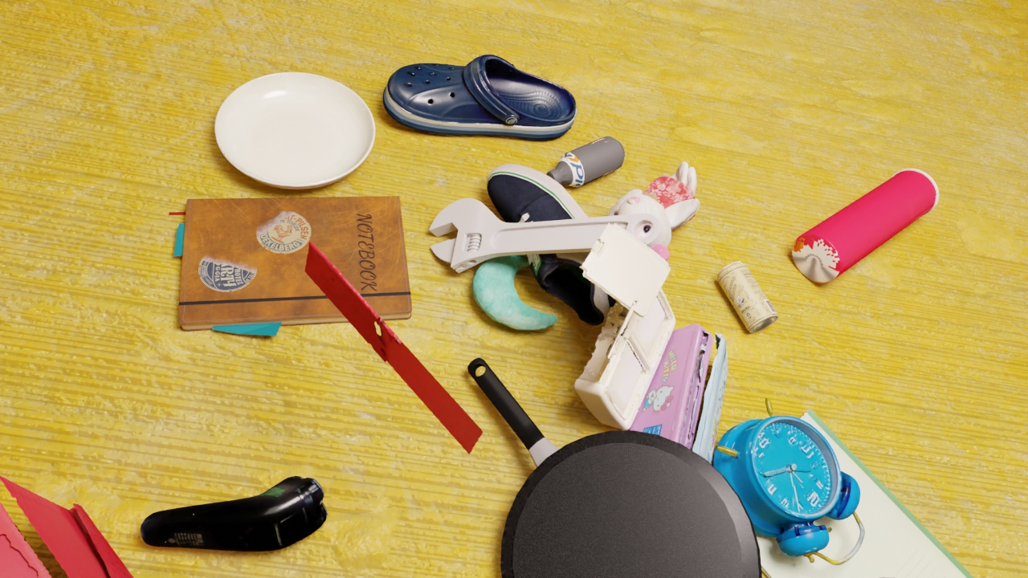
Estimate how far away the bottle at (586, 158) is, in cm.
93.3
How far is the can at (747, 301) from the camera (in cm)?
87.2
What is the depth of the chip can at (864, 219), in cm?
95.2
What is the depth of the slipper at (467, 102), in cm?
94.2
